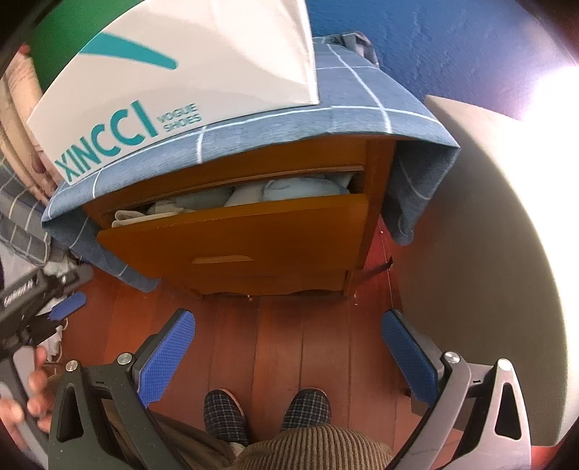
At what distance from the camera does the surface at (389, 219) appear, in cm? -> Somewhere near 28 cm.
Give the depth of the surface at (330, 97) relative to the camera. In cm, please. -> That's 14 cm.
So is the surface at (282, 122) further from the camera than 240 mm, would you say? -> No.
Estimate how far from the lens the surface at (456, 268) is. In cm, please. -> The camera is 23 cm from the surface at (456, 268).
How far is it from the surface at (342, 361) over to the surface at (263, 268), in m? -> Just about 0.33 m.
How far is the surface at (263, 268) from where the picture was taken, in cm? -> The depth is 35 cm.
